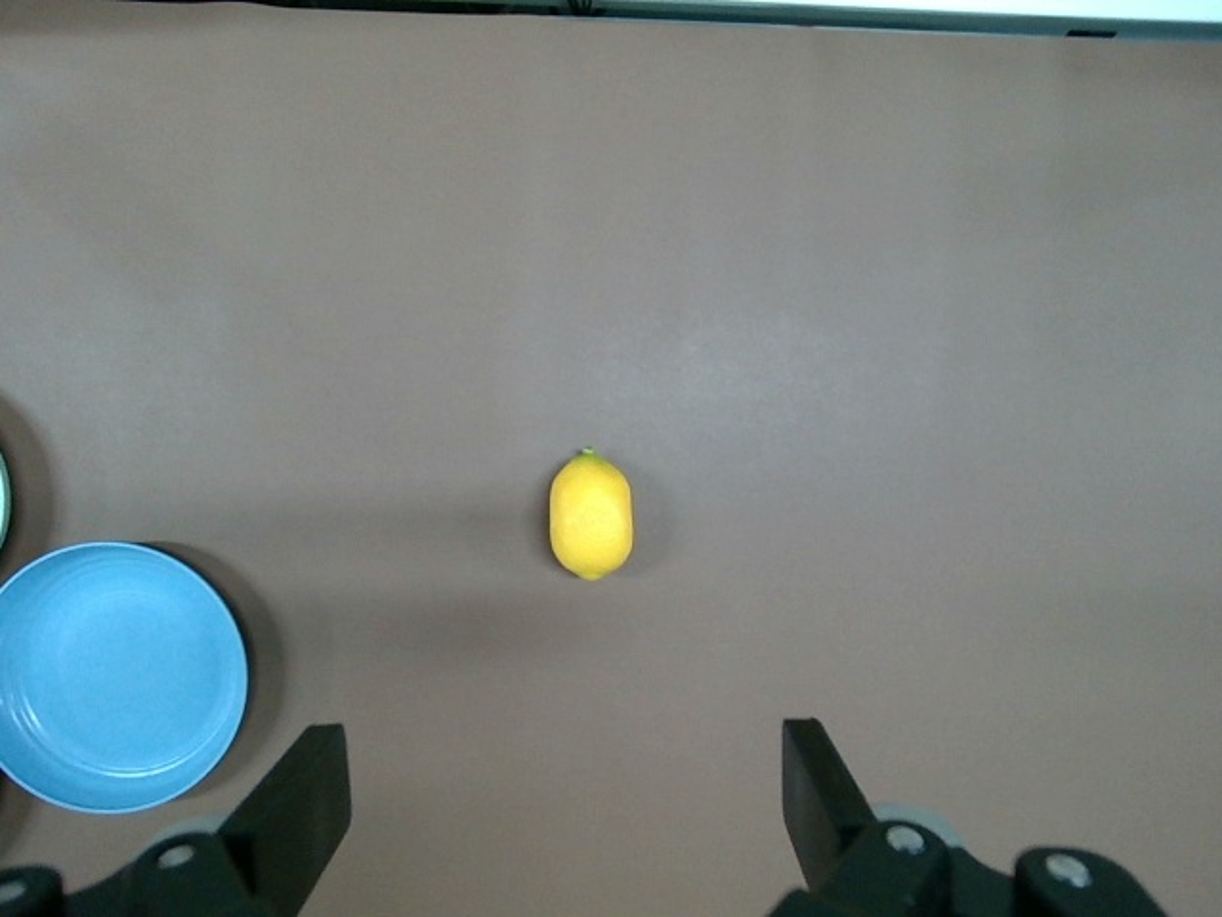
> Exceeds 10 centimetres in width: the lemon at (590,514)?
No
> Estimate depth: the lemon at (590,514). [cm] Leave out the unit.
50.2
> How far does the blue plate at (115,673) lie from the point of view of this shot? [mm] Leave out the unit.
540
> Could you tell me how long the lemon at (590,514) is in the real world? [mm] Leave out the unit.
91
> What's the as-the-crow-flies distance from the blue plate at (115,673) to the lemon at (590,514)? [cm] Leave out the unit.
37.5
